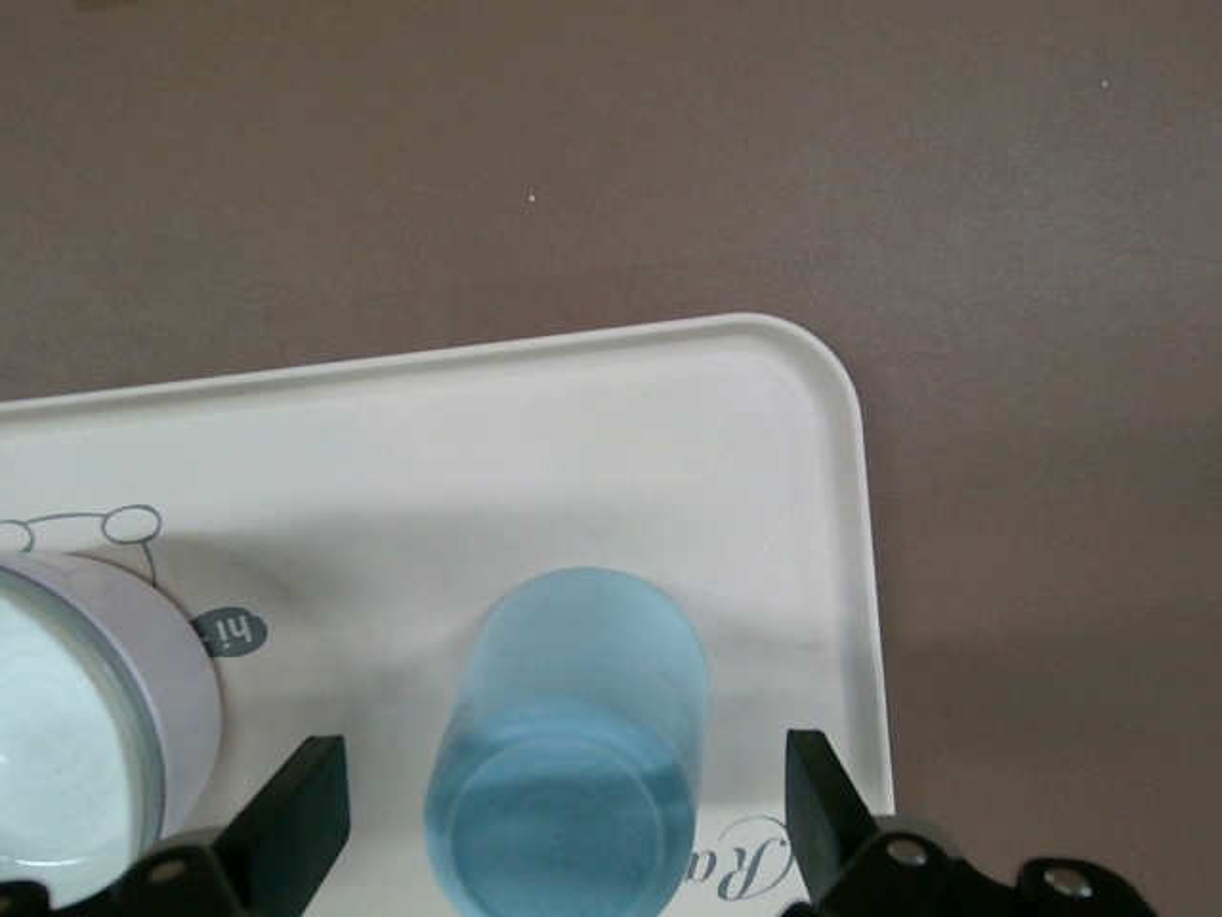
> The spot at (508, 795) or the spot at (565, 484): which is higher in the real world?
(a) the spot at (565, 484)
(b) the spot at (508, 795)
b
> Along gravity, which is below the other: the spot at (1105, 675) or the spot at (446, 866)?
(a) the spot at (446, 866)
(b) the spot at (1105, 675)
b
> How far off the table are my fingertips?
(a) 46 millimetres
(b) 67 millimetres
b
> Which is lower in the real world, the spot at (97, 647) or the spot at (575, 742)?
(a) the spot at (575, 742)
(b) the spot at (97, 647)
b
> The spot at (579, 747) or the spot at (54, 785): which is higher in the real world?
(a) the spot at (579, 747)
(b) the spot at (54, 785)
a
